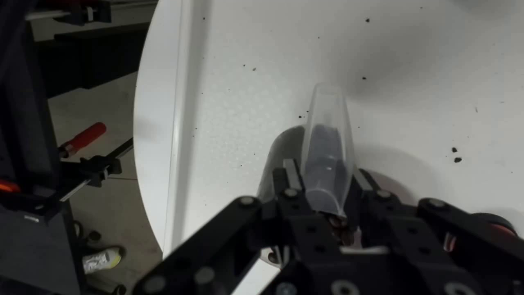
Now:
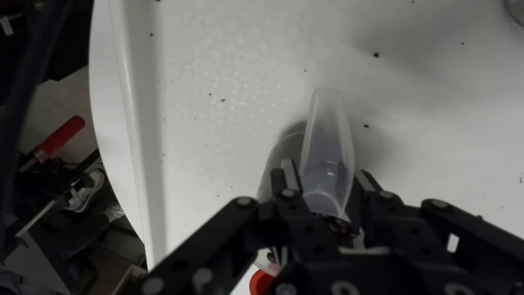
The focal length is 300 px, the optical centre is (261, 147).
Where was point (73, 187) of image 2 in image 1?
[106, 169]
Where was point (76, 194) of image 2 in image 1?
[107, 176]
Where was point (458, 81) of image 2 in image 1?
[425, 37]
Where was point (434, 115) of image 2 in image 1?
[412, 65]
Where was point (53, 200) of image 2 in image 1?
[86, 180]
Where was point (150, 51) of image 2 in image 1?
[201, 33]
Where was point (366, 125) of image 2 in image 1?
[364, 80]
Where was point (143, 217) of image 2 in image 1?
[170, 195]
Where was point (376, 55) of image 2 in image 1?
[368, 23]
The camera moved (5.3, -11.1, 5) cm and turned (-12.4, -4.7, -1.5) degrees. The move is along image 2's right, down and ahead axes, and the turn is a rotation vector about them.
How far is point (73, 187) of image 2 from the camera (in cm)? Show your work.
Match in image 1: (106, 169)
Lens distortion: small
Without the rotation = (106, 169) rotated by (12.4, 4.7, 1.5) degrees = (135, 100)
Disparity in y = 100 - 187 = -87 px
Pixels from centre = 100 - 147 = -47 px
Depth = (focal length * move down - pixels from centre * move ahead) / disparity = (300 * (-11.1) - (-47) * 5) / (-87) = (-3330 - (-235)) / (-87) = -3095 / (-87) = 35.6 cm
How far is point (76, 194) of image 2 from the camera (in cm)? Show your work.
Match in image 1: (107, 176)
Lens distortion: small
Without the rotation = (107, 176) rotated by (12.4, 4.7, 1.5) degrees = (137, 107)
Disparity in y = 107 - 194 = -87 px
Pixels from centre = 107 - 147 = -40 px
Depth = (focal length * move down - pixels from centre * move ahead) / disparity = (300 * (-11.1) - (-40) * 5) / (-87) = (-3330 - (-200)) / (-87) = -3130 / (-87) = 36.0 cm
